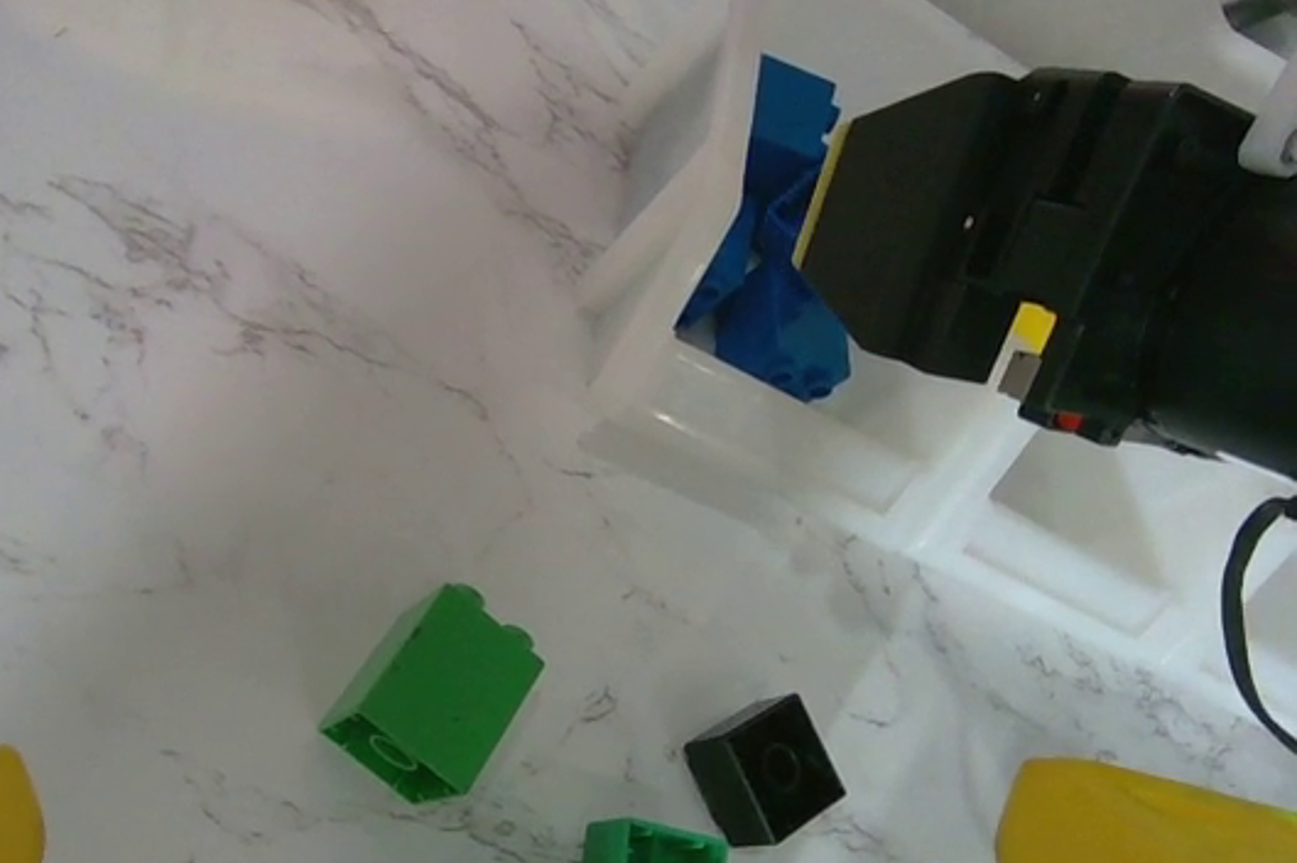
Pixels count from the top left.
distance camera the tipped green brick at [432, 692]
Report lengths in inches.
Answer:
8.5 inches
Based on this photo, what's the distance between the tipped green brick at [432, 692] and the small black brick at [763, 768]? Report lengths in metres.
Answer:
0.103 metres
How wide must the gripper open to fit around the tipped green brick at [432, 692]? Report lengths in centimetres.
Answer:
3.5 centimetres
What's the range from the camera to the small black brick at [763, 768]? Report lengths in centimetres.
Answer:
26.3 centimetres
